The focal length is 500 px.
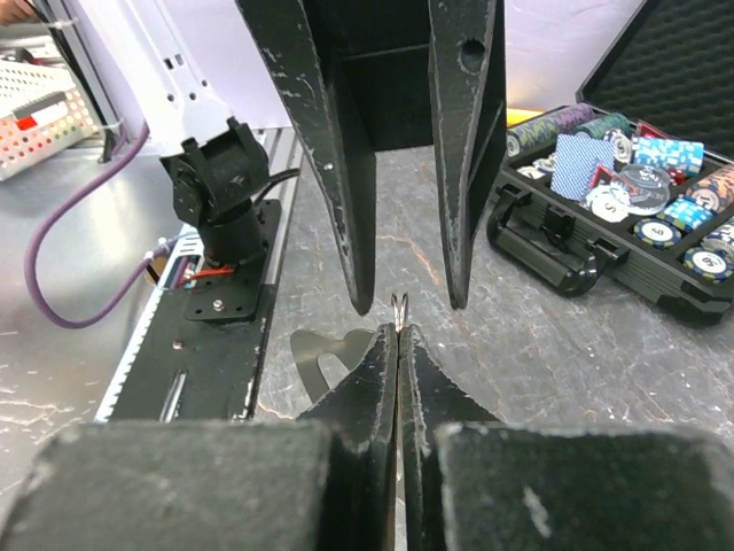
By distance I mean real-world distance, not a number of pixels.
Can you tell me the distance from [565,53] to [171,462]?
0.804 metres

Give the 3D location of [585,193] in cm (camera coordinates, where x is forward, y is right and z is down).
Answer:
(50.2, 22.9, -8.6)

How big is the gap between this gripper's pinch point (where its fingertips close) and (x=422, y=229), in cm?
43.2

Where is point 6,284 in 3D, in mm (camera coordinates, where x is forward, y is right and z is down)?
(573, -395, 9)

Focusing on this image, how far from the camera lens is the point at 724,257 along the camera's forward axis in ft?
1.358

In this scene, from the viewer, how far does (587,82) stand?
25.57 inches

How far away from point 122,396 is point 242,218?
195mm

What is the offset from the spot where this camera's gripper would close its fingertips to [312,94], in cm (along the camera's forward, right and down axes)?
(0.7, -2.7, -7.4)

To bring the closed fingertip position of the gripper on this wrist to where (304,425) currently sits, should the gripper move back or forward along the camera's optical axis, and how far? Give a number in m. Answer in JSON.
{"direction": "back", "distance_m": 0.114}

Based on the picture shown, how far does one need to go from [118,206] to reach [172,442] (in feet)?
2.345

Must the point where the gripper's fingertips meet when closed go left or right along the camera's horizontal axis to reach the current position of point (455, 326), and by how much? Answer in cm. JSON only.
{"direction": "right", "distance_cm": 7.4}

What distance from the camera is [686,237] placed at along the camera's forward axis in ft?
1.423

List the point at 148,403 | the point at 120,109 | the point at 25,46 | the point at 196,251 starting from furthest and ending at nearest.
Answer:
the point at 25,46 > the point at 120,109 > the point at 196,251 > the point at 148,403

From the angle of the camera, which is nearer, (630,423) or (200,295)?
(630,423)

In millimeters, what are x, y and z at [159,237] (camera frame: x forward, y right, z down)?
(610, -245, -46)

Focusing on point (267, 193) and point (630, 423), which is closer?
point (630, 423)

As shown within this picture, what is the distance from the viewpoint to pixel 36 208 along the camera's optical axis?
68.4 cm

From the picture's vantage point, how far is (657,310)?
445mm

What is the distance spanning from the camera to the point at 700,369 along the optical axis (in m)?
0.395

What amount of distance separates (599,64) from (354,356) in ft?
1.710

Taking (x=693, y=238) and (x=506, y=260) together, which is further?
(x=506, y=260)

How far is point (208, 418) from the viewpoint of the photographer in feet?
1.360

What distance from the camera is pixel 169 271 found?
0.561 meters

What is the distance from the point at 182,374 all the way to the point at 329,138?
0.351 meters

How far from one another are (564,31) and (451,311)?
0.476 meters

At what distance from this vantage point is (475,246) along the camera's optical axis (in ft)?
1.769

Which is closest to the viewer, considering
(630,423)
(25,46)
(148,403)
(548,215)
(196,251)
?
(630,423)
